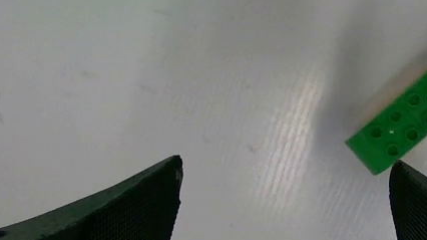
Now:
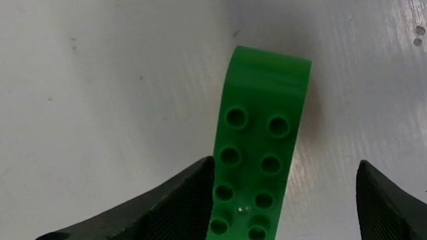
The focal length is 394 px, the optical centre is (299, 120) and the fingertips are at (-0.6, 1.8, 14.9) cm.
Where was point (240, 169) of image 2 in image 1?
[413, 110]
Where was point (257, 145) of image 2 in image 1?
out of view
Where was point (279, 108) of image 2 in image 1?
out of view
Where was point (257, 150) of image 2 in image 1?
out of view
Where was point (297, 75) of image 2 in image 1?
out of view
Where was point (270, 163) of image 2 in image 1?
out of view
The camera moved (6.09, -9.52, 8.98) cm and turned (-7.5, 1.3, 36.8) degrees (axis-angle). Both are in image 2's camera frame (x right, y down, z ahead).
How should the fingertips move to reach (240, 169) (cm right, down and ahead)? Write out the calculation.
In image 1: (413, 110)
Lens distortion: small
Corrected for the turn = (413, 110) rotated by (7.5, -1.3, -36.8) degrees = (361, -4)
Disparity in y = -4 − 169 = -173 px
Pixels from centre = -4 − 120 = -124 px
Depth = (focal length × move down − pixels from centre × move ahead) / disparity = (394 × (-9.52) − (-124) × 8.98) / (-173) = (-3750.88 − (-1113.52)) / (-173) = -2637.36 / (-173) = 15.2 cm
Right of the camera = (x − centre x) × depth / focal length = (240 − 299) × 15.2 / 394 = -2.3 cm
Down from the camera = (y − centre y) × depth / focal length = (169 − 120) × 15.2 / 394 = 1.9 cm
Offset = (right, down, depth) − fingertips = (-2.3, 1.9, 15.2) − (-0.6, 1.8, 14.9) = (-1.7, 0.1, 0.3) cm
Would the fingertips close on that exact spot? yes
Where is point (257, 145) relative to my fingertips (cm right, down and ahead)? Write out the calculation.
In image 1: out of view, so can't triangulate
Depth by eye ≈ 15.2 cm
Right of the camera = (x − centre x) × depth / focal length = (257 − 299) × 15.2 / 394 = -1.6 cm
Down from the camera = (y − centre y) × depth / focal length = (145 − 120) × 15.2 / 394 = 1.0 cm
Offset = (right, down, depth) − fingertips = (-1.6, 1.0, 15.2) − (-0.6, 1.8, 14.9) = (-1.0, -0.8, 0.3) cm
Would the fingertips close on that exact spot? maybe
